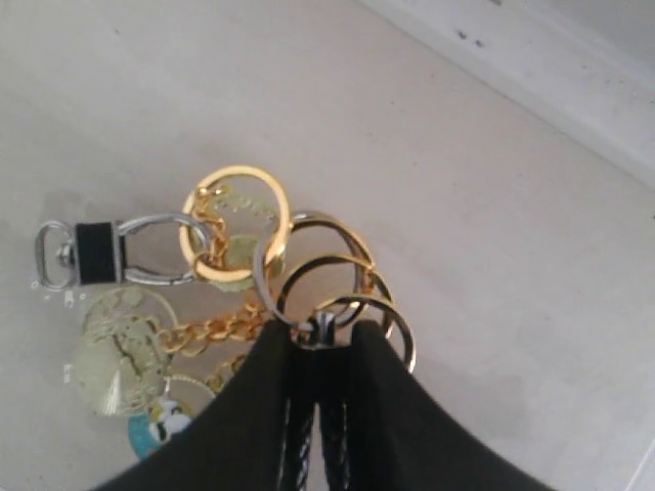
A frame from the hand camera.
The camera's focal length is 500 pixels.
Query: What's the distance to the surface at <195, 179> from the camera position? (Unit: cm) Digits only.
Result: 14.1
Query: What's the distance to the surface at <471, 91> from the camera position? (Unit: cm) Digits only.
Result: 14.4
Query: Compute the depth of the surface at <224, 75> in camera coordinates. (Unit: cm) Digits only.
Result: 14.4
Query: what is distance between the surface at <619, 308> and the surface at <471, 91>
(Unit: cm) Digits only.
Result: 7.3
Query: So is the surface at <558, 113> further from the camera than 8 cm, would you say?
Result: yes
